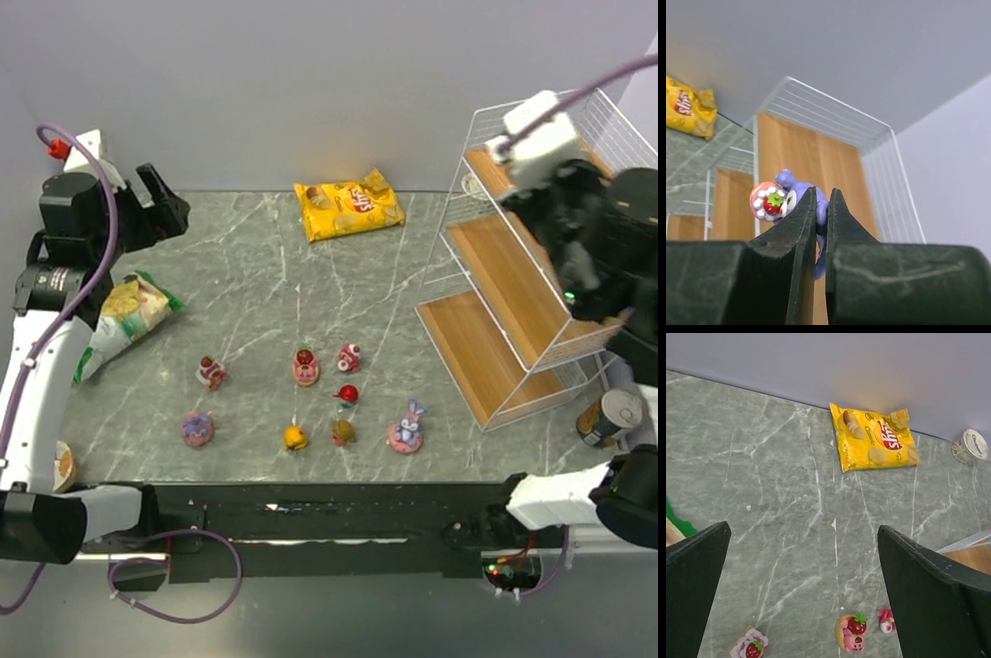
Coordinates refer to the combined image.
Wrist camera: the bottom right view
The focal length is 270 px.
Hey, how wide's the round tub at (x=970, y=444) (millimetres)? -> 95 mm
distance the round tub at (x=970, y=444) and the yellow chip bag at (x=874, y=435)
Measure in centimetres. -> 31 cm
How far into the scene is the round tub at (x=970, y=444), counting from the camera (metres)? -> 0.74 m
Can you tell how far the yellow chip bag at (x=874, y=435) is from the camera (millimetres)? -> 642 mm
